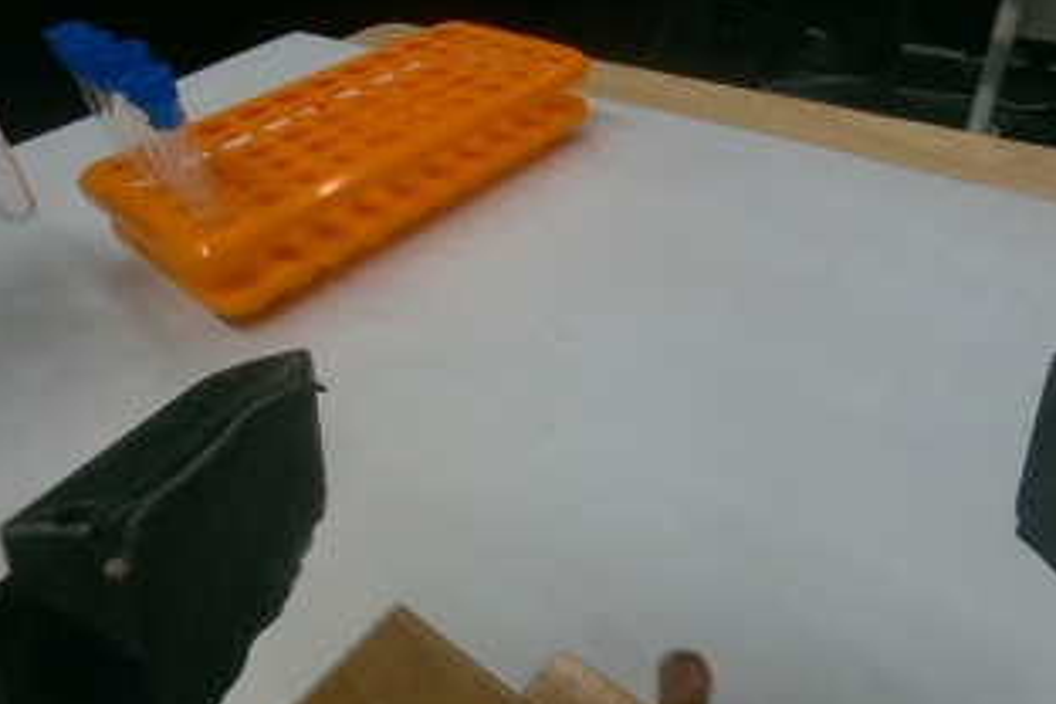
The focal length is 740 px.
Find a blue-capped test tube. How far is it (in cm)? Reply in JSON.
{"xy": [174, 154], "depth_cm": 27.8}
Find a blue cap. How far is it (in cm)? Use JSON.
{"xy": [150, 86], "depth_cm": 25.9}
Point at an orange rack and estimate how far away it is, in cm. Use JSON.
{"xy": [360, 147], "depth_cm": 34.8}
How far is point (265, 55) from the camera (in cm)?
59.2
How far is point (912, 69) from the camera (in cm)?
192.4
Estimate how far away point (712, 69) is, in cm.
167.2
